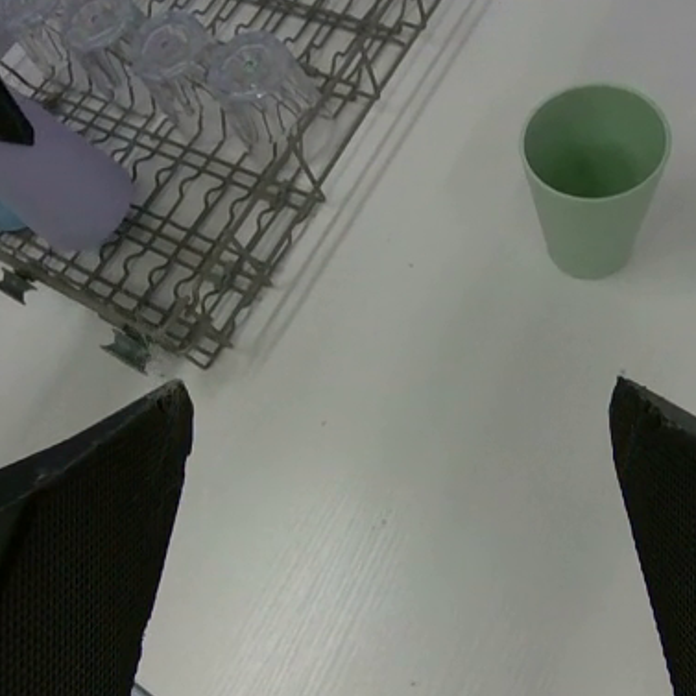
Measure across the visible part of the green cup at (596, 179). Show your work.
Actual size: about 13.3 cm
Endpoints: (596, 85), (596, 277)
Apparent size = 277 - 85 = 192 px
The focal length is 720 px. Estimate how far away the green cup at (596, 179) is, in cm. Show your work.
Depth = focal length * actual size / apparent size = 720 * 13.3 / 192 = 49.9 cm
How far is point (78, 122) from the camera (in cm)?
69.4
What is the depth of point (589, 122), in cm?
46.7
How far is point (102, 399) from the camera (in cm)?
56.3
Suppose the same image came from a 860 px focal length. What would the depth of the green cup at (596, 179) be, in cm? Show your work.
Depth = focal length * actual size / apparent size = 860 * 13.3 / 192 = 59.6 cm
